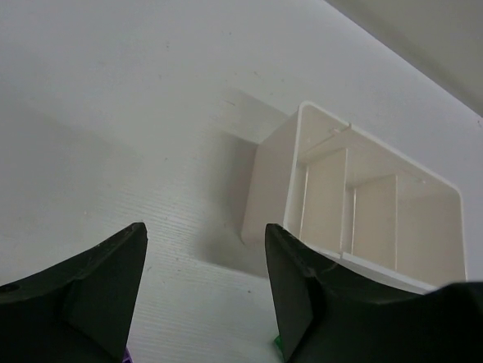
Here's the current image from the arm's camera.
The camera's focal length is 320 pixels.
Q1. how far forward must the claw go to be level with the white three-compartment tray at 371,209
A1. 0.159 metres or so.

